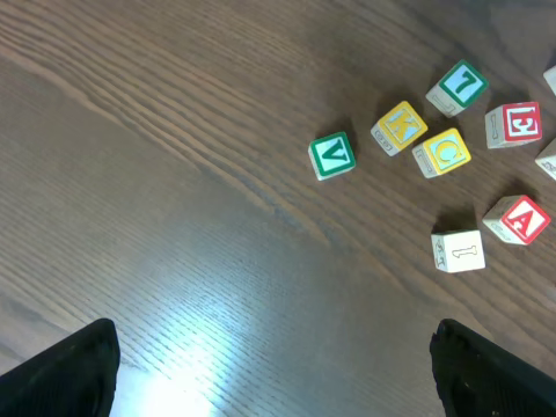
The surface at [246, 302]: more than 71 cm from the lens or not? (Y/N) N.
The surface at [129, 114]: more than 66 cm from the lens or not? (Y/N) N.
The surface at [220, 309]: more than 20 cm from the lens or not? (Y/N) Y.
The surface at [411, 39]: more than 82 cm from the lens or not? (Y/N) N.
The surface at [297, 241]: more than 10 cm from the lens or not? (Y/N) Y.
